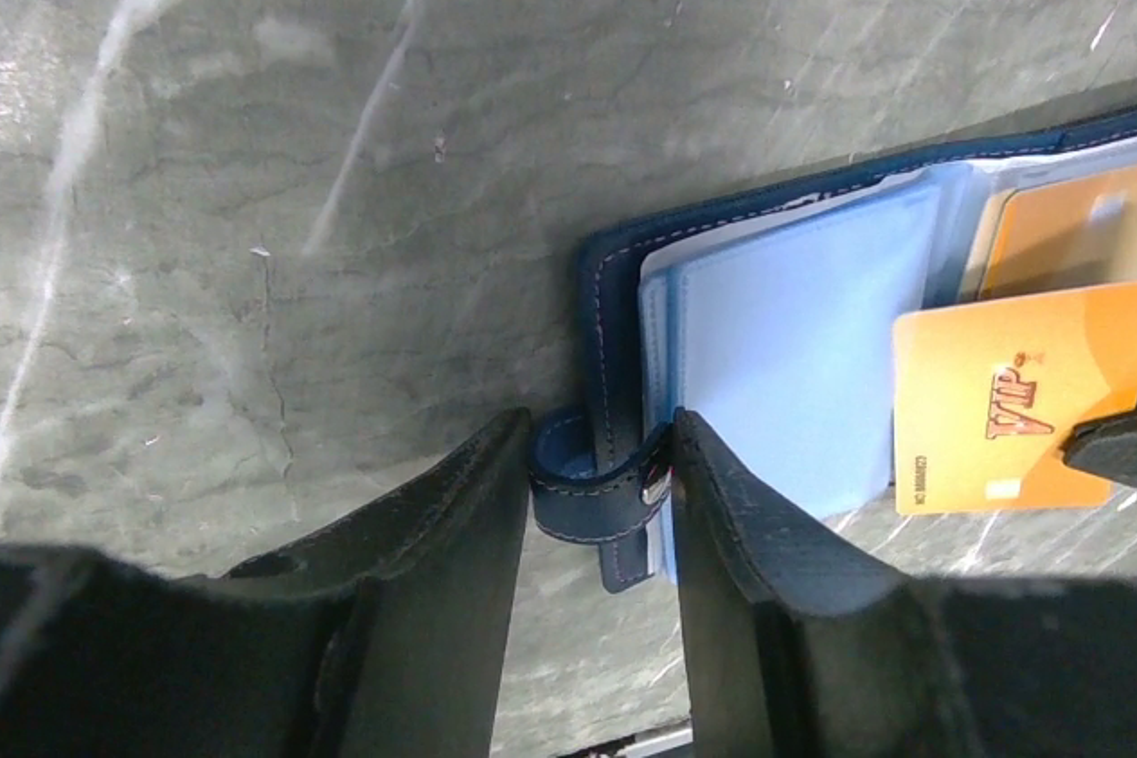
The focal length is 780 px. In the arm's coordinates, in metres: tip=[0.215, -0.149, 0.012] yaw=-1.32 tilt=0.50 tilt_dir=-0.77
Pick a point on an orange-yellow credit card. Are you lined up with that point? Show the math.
Orange-yellow credit card: pixel (1020, 366)
Spot straight below the gripper: (597, 421)
Error right in the image ≈ 0.096 m
Error up in the image ≈ -0.005 m, after correcting for the viewing angle (in raw pixels, the point is above the landing spot)
Image right, in the arm's axes = (cos(yaw), sin(yaw)) = (cos(-1.32), sin(-1.32)) = (0.248, -0.969)
Image up, in the arm's axes = (-sin(yaw), cos(yaw)) = (0.969, 0.248)
Move = error right × image right + error up × image up = 0.096 × (0.248, -0.969) + (-0.005) × (0.969, 0.248) = (0.019, -0.094) m
Goal = tip + move = (0.215, -0.149) + (0.019, -0.094) = (0.234, -0.243) m
Length of the move = √(0.019² + (-0.094)²) = 0.096 m
Lined up (within 0.02 m)? 0.096 ≥ 0.02, so no
